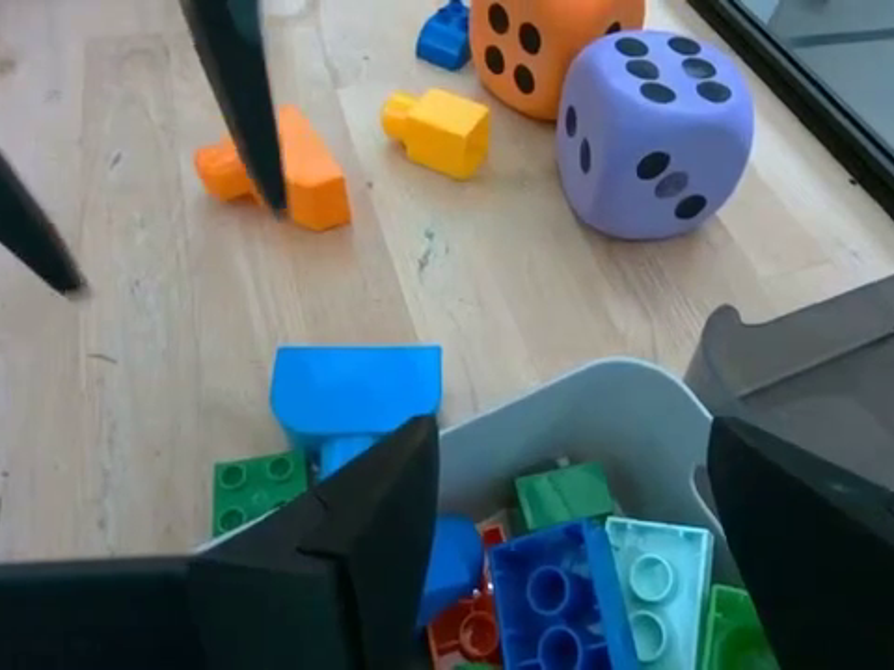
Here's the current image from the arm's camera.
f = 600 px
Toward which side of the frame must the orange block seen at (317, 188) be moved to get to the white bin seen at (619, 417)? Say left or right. Right.
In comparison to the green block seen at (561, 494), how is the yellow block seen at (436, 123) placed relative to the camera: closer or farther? Farther.
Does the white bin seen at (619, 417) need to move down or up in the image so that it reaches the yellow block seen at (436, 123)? Up.
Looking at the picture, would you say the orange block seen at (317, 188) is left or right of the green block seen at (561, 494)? Left.
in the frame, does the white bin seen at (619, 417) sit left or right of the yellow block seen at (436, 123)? Right.
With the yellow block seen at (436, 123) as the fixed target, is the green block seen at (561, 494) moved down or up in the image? Up.
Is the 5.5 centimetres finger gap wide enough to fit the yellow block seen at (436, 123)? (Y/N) Y.
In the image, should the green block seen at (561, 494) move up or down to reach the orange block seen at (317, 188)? Up.
